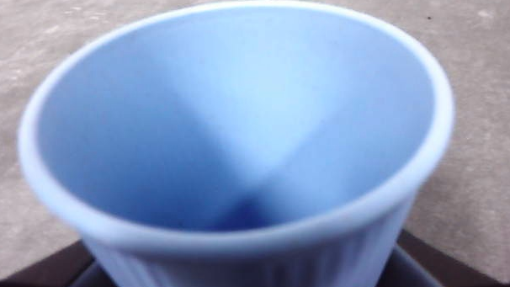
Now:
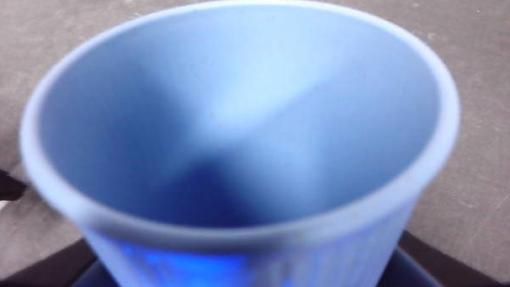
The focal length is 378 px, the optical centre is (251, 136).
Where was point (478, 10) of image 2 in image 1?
out of view
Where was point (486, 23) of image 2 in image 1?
out of view
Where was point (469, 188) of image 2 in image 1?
out of view
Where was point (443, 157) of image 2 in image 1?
moved
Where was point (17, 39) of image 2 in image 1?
out of view
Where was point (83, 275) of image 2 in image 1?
on the gripper
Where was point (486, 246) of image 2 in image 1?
out of view
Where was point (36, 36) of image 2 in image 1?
out of view
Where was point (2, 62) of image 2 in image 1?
out of view
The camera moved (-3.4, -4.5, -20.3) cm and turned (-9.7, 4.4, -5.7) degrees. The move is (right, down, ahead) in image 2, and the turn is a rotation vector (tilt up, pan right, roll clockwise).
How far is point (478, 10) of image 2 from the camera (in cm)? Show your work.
Match in image 1: out of view, so can't triangulate
Estimated depth ≈ 56.2 cm
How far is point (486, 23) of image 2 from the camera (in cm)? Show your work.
Match in image 1: out of view, so can't triangulate
Estimated depth ≈ 54.2 cm
